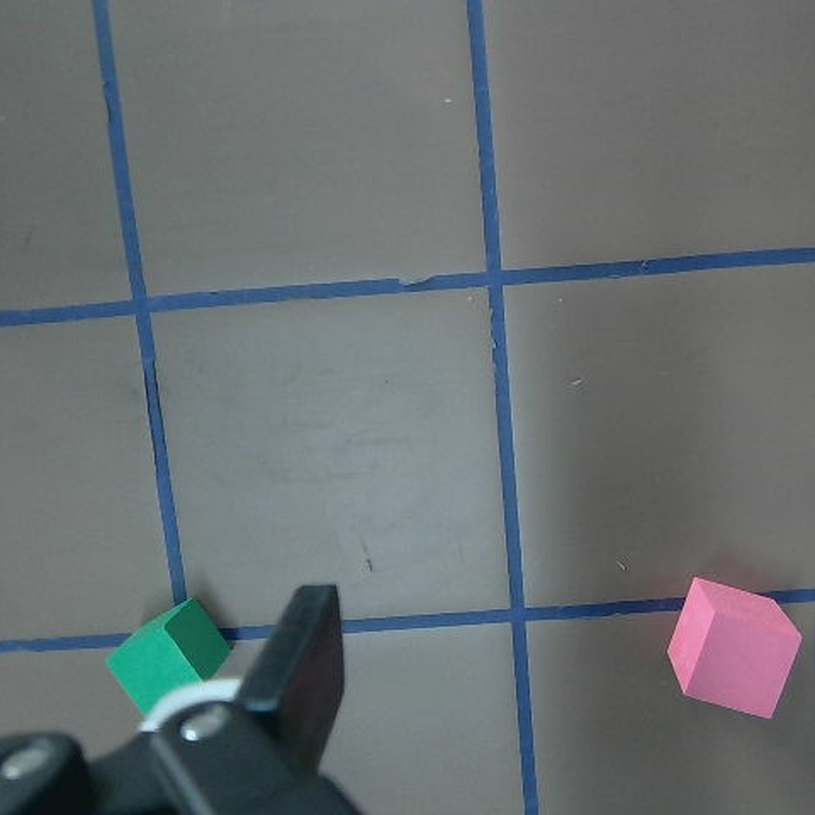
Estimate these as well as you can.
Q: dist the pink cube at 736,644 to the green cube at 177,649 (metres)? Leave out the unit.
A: 0.359
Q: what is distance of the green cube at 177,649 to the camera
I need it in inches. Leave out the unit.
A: 20.3
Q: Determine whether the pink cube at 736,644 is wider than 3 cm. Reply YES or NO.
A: YES.
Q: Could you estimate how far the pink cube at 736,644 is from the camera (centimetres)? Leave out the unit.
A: 49.5
